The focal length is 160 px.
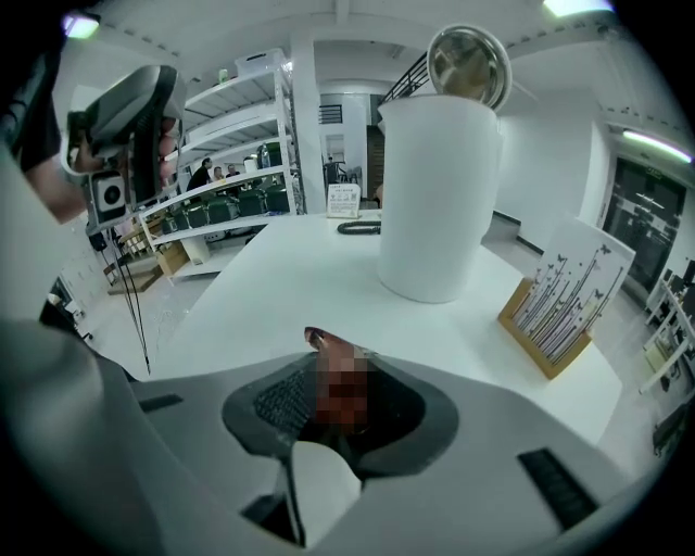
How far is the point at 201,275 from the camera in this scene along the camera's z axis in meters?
1.769

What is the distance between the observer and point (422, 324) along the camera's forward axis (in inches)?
6.65

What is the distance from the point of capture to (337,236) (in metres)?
0.410

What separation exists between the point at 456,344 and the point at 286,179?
1.470 metres

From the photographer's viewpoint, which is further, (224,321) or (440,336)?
(224,321)

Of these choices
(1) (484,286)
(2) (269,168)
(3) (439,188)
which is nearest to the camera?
(3) (439,188)

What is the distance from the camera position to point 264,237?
44.8 centimetres

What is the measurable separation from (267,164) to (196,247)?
1.314 m

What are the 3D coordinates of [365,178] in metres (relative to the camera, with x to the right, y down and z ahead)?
(0.436, -2.152, 3.338)

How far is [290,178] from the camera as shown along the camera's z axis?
3.881 ft

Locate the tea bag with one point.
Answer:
(328, 349)

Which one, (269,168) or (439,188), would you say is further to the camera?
(269,168)

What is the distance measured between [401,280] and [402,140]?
0.153 meters

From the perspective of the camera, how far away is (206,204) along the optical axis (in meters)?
1.322

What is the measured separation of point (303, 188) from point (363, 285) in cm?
174.4

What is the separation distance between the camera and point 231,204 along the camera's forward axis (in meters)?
1.387

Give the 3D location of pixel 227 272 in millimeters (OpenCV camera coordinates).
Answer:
(-240, -6, 290)

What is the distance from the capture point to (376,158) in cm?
411.0
